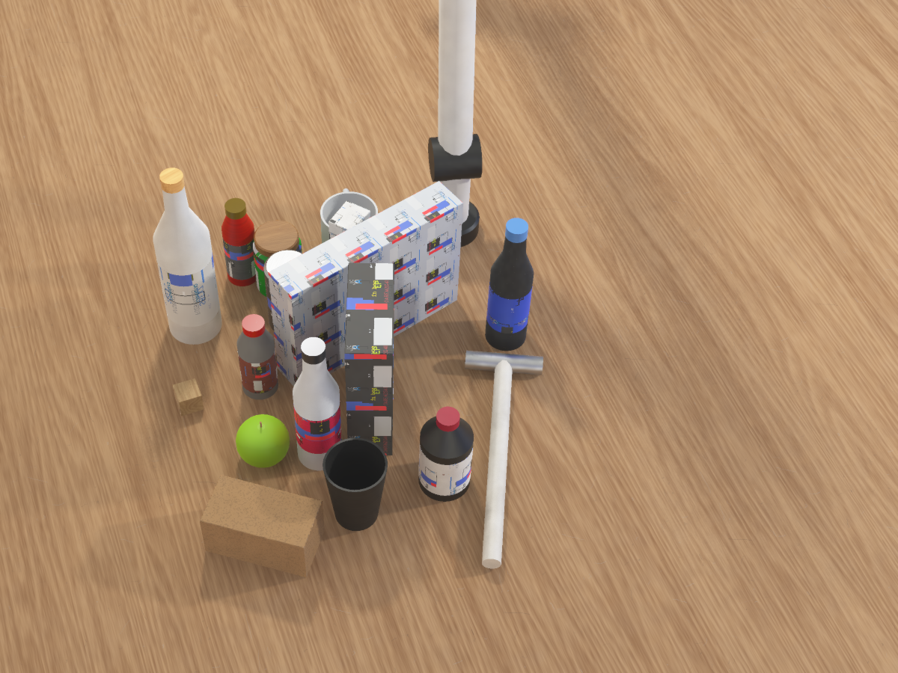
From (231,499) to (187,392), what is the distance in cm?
22.0

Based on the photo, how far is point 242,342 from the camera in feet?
6.164

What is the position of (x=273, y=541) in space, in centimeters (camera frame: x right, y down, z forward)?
(-21.7, 25.3, 173.2)

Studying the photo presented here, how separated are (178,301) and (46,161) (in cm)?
46.2

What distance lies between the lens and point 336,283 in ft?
6.080

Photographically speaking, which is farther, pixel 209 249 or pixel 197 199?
pixel 197 199

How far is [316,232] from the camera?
2.161m

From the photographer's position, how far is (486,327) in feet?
6.633

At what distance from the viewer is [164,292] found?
194.9 cm

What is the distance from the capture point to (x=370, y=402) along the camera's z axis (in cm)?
181.0

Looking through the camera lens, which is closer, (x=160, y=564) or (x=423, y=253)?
(x=160, y=564)

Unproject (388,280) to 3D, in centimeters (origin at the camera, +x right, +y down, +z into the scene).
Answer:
(-7.9, -7.2, 180.7)

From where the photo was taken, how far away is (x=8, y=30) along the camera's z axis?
7.995 feet

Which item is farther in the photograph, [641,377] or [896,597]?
[641,377]

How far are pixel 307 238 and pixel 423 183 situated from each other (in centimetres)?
21.8

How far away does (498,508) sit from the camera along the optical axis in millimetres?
1829

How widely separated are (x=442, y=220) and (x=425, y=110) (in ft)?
1.576
